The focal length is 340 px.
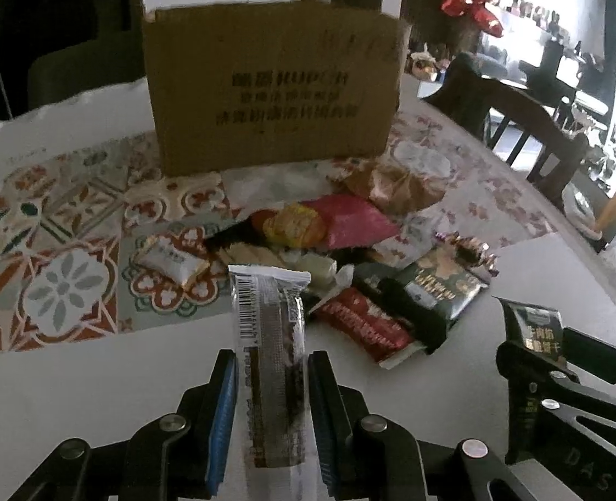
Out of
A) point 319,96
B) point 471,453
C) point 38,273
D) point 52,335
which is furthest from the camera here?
point 319,96

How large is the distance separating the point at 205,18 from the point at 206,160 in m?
0.133

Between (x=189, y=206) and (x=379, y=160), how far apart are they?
0.667ft

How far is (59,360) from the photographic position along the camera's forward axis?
15.6 centimetres

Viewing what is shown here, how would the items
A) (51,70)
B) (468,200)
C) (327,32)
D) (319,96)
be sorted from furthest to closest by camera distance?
1. (51,70)
2. (468,200)
3. (319,96)
4. (327,32)

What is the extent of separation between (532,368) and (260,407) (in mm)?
129

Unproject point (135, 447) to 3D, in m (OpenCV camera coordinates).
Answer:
(-0.038, 0.044, 0.059)

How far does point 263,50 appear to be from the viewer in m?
0.235

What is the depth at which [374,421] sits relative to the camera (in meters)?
0.076

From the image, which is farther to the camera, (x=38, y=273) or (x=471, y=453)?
(x=38, y=273)

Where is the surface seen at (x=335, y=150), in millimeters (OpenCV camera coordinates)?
(29, -101, 333)

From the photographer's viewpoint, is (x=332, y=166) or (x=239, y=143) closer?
(x=239, y=143)

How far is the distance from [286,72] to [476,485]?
289 mm

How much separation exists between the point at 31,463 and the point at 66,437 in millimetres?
30

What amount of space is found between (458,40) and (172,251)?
9.476 ft

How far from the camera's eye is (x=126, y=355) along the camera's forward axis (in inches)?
6.59

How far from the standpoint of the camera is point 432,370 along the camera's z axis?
181mm

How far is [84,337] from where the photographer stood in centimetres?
17.0

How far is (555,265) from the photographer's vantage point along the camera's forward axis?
26.4 cm

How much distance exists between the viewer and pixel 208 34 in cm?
21.1

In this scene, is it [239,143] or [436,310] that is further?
[239,143]

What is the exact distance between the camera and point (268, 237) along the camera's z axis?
0.782ft

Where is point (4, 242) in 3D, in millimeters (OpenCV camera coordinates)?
(-280, -14, 219)
